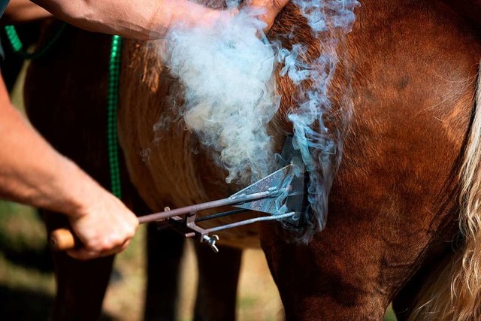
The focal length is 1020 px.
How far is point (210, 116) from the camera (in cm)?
185.3
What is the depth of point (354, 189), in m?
1.698
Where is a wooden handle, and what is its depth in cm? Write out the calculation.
Location: (63, 240)
Edges: (49, 238), (80, 242)
Size in pixels = √((80 - 49)² + (242 - 238)²) = 31 px
Actual size ≈ 4.5 cm
Distance from the camera = focal length × actual size / size in pixels = 1020 × 4.5 / 31 = 148.1 cm
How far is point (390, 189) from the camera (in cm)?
168.3
